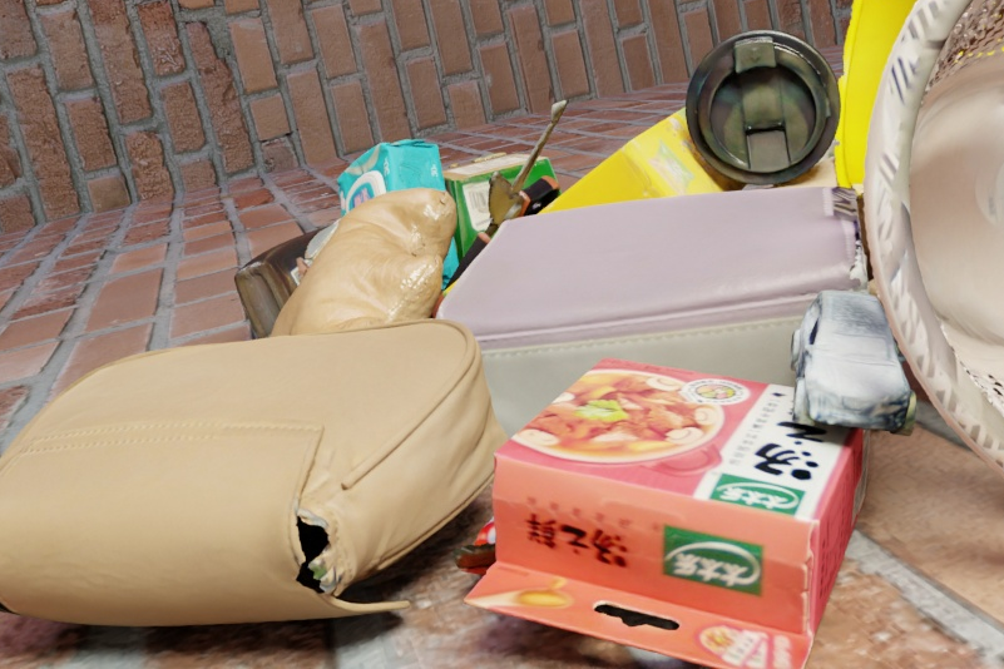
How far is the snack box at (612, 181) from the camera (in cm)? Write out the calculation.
Edges: (453, 276), (723, 184)
Actual span across the line of sight ≈ 18.7 cm
Span in the image = √((723 − 453)² + (276 − 184)²) = 285 px
Focal length ≈ 1150 px
Distance = focal length × actual span ÷ span in the image = 1150 × 18.7 ÷ 285 = 75.5 cm
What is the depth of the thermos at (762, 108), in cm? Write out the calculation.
Edges: (762, 30), (762, 185)
Actual span across the line of sight ≈ 9.8 cm
Span in the image = 185 − 30 = 155 px
Distance = focal length × actual span ÷ span in the image = 1150 × 9.8 ÷ 155 = 72.7 cm
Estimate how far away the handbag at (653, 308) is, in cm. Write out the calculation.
Edges: (437, 314), (861, 240)
Actual span across the line of sight ≈ 21.3 cm
Span in the image = √((861 − 437)² + (314 − 240)²) = 430 px
Distance = focal length × actual span ÷ span in the image = 1150 × 21.3 ÷ 430 = 57.0 cm
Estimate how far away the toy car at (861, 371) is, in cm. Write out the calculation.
Edges: (853, 291), (853, 428)
Actual span across the line of sight ≈ 5.1 cm
Span in the image = 428 − 291 = 137 px
Distance = focal length × actual span ÷ span in the image = 1150 × 5.1 ÷ 137 = 42.8 cm
